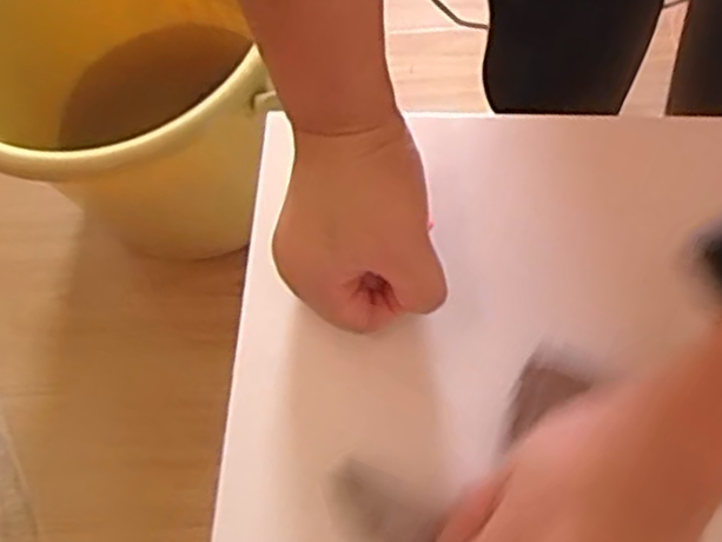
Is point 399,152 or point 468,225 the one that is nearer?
point 399,152

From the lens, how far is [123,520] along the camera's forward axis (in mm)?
842

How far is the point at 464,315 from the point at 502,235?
4.5cm

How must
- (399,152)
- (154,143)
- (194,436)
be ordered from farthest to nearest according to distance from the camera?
1. (194,436)
2. (154,143)
3. (399,152)

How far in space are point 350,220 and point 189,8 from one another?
0.709 meters

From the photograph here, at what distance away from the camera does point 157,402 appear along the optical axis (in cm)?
90.0

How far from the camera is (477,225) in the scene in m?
0.393

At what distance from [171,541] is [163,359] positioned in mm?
197

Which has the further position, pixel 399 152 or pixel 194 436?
pixel 194 436

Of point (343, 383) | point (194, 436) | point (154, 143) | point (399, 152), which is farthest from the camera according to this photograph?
point (194, 436)

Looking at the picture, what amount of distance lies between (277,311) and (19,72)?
0.608 m

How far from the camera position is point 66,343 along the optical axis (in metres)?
0.891

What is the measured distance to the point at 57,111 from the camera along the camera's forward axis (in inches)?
36.56

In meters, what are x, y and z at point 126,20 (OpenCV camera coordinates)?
(-0.252, -0.272, 0.932)

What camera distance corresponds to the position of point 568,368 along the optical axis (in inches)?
13.63

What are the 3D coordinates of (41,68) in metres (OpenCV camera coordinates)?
(-0.329, -0.209, 0.892)

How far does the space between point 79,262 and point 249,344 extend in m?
0.615

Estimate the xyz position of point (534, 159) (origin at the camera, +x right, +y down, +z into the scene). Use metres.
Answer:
(0.091, -0.057, 0.417)

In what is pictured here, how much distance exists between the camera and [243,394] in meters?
0.385

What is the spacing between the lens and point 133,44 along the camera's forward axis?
95.3 cm

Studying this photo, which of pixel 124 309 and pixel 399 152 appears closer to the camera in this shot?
pixel 399 152

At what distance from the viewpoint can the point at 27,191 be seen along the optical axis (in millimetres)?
1002

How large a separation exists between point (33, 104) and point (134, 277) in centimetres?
21.0
